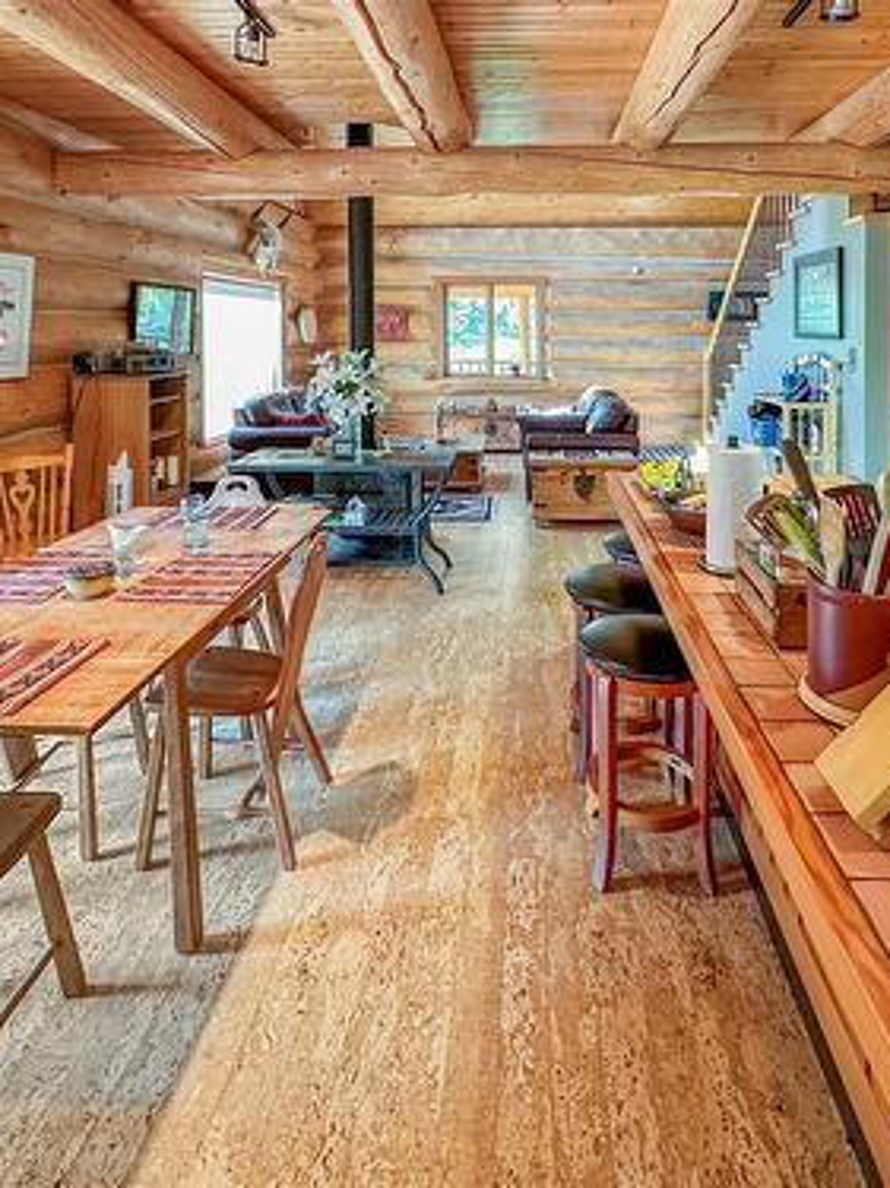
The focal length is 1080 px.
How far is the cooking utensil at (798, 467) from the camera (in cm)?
143.2
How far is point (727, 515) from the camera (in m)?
2.113
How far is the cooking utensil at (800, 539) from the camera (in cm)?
136.4
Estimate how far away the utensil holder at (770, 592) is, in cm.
165.8
